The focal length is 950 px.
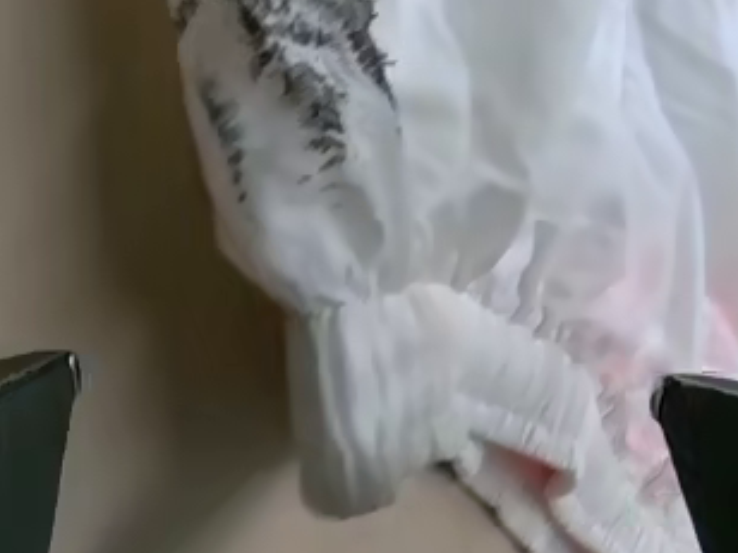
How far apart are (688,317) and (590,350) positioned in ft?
0.187

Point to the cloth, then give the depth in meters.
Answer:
(283, 37), 0.098 meters

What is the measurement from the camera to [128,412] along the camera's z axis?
0.374 feet

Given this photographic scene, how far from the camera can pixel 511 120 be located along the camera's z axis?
0.161 metres

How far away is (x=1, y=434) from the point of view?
0.074 meters

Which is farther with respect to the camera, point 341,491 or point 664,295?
point 664,295

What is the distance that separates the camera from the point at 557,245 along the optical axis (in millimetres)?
190

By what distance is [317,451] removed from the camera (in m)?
0.105

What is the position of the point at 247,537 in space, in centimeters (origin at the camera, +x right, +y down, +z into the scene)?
(-1.7, 3.7, 13.3)

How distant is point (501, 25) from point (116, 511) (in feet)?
0.326

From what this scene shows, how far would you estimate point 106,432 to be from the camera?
11.1cm

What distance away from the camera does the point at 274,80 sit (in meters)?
0.098

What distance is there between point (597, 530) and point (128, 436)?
0.150 meters

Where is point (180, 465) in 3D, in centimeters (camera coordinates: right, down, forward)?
(-2.5, 2.5, 12.1)

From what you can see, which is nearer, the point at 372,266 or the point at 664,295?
the point at 372,266

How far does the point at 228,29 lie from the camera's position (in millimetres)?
98

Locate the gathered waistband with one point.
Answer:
[475, 393]

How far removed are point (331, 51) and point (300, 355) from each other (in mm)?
33
